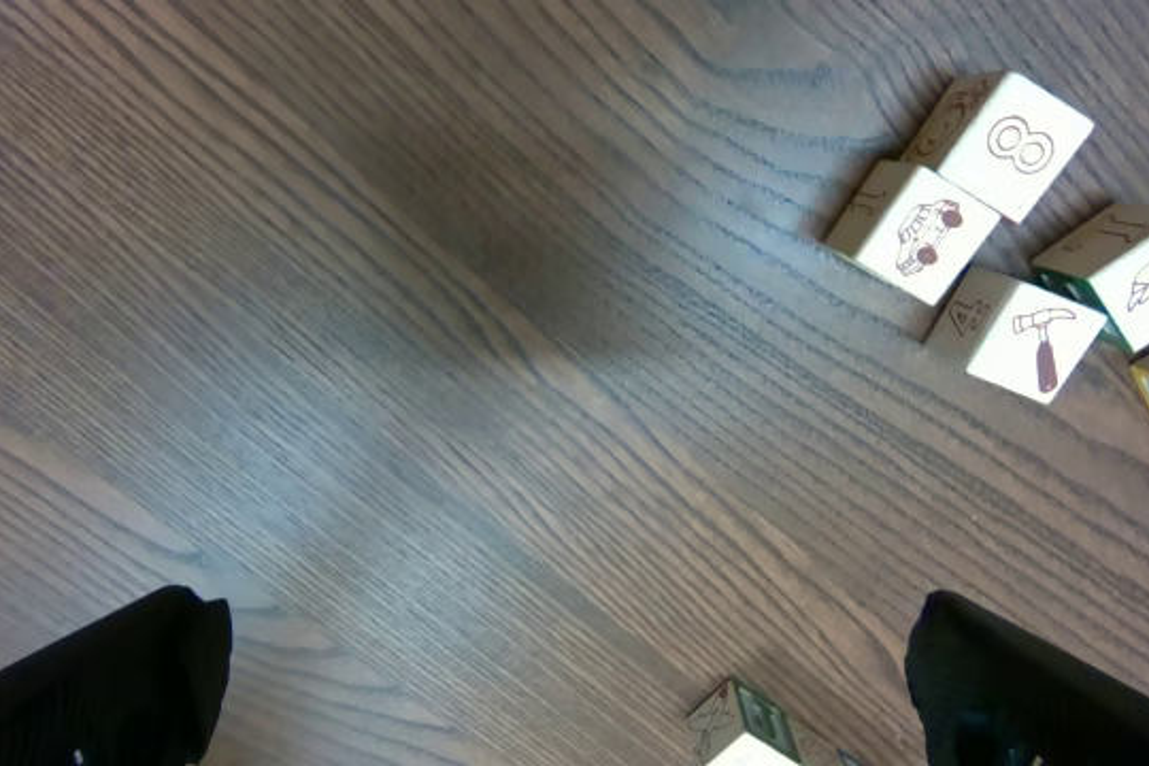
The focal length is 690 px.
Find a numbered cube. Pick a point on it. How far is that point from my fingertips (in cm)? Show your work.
Where the fingertips would meet: at (537, 629), depth: about 9.5 cm
Numbered cube: at (1003, 135), depth: about 18.5 cm
Forward = object depth - fingertip depth = 18.5 - 9.5 = 9.0 cm
Right of the fingertips: about 12.5 cm
Down from the fingertips: about -10.1 cm
Total distance = sqrt(forward^2 + right^2 + down^2) = sqrt(9.0^2 + 12.5^2 + (-10.1)^2) = 18.4 cm
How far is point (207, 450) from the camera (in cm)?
26.2
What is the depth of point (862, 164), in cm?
21.8
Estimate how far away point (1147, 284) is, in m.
0.198
